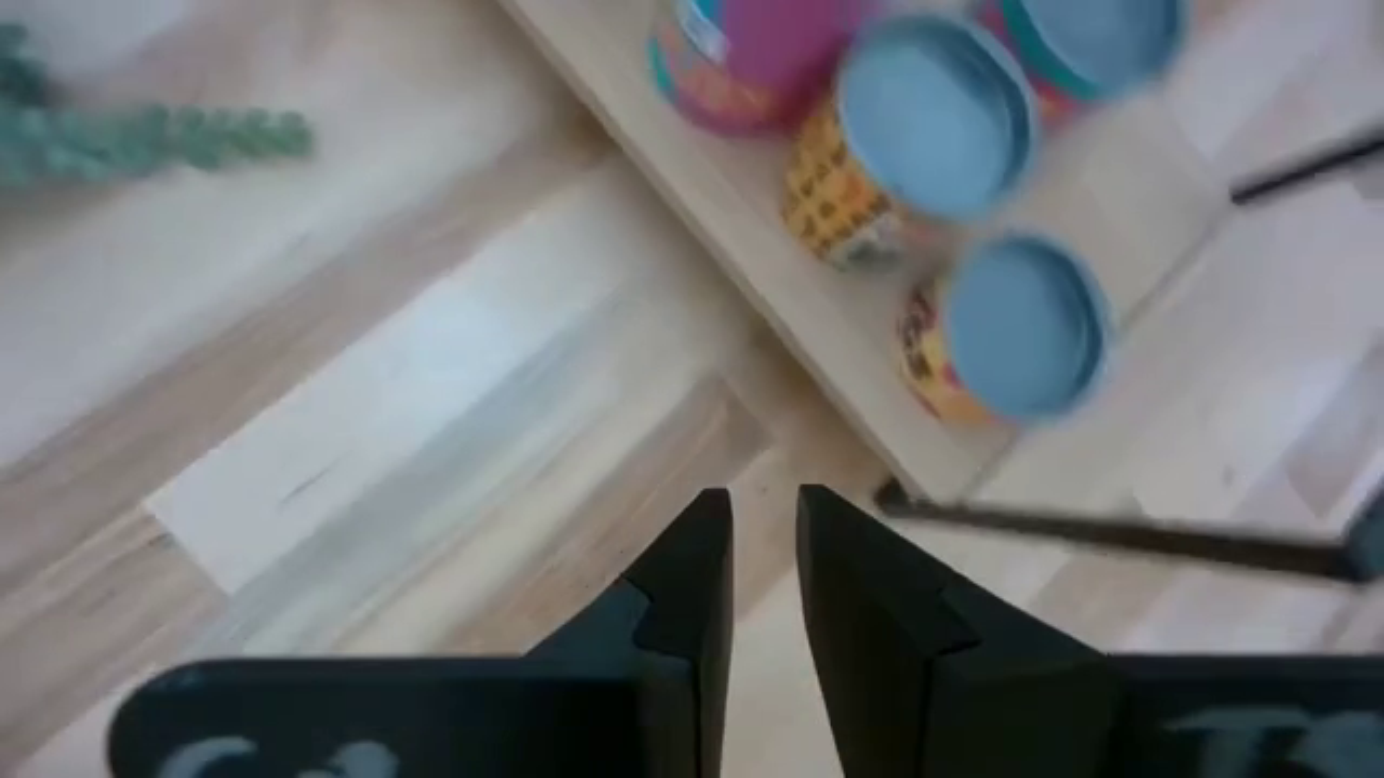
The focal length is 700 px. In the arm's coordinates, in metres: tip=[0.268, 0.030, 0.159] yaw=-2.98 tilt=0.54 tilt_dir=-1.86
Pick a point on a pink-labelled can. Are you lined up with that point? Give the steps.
Pink-labelled can: at (742, 52)
Going straight down, the gripper lands at: (616, 503)
Gap right in the image ≈ 0.024 m
Gap up in the image ≈ 0.132 m
Image right, in the arm's axes = (cos(yaw), sin(yaw)) = (cos(-2.98), sin(-2.98)) = (-0.987, -0.161)
Image up, in the arm's axes = (-sin(yaw), cos(yaw)) = (0.161, -0.987)
Move = gap right × image right + gap up × image up = 0.024 × (-0.987, -0.161) + 0.132 × (0.161, -0.987) = (-0.002, -0.134) m
New position = tip + move = (0.268, 0.030) + (-0.002, -0.134) = (0.266, -0.104) m
Length of the move = √((-0.002)² + (-0.134)²) = 0.134 m
Lined up (within 0.02 m)? 0.134 ≥ 0.02, so no
